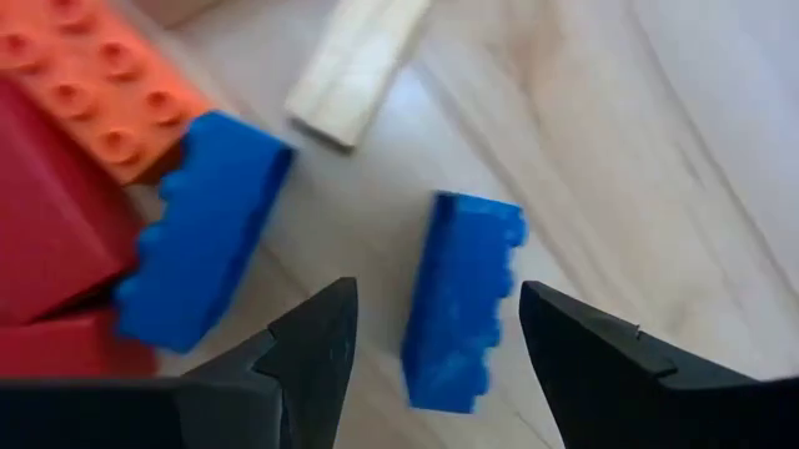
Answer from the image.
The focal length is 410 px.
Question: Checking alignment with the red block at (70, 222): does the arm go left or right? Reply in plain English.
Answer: The side of the gripper that the red block at (70, 222) is on is the left.

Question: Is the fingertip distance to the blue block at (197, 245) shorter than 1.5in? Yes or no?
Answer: no

